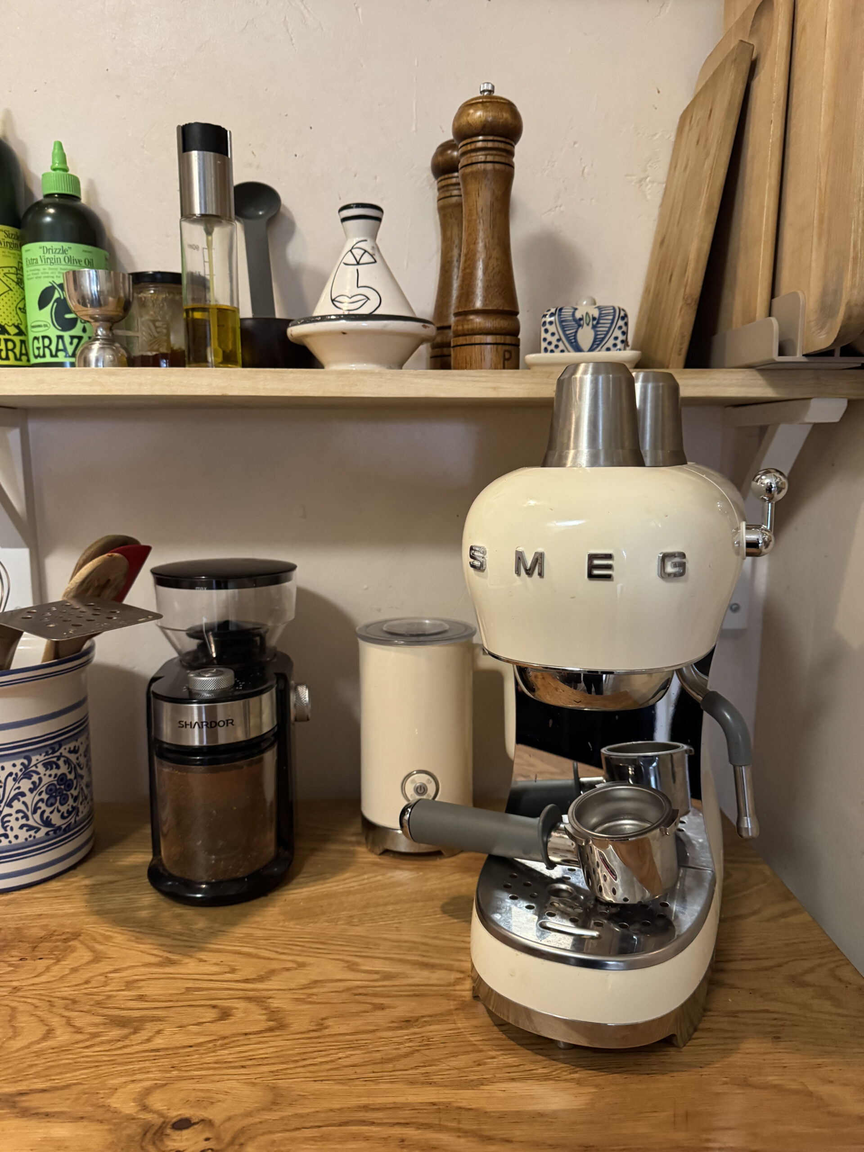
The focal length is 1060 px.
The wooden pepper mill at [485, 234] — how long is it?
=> 300 millimetres.
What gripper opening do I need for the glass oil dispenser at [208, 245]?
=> 57 millimetres.
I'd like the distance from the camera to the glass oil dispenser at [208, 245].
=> 1145 millimetres.
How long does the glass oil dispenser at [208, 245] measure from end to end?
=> 260 millimetres.
